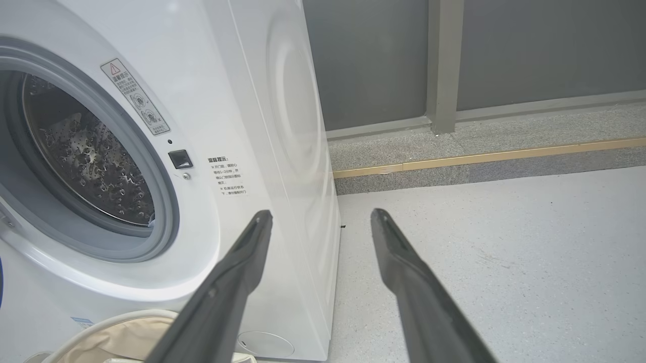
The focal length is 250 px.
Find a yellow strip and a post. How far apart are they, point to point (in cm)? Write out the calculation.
Yellow strip: at (479, 158), depth: about 88.1 cm
Post: at (441, 65), depth: about 95.0 cm
Gap across the image: about 38.2 cm
Depth gap = 95.0 - 88.1 = 6.9 cm
Distance = sqrt(gap across the image^2 + depth gap^2) = sqrt(38.2^2 + 6.9^2) = 38.8 cm
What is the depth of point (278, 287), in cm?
35.9
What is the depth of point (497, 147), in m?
0.895
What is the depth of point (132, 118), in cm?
26.8
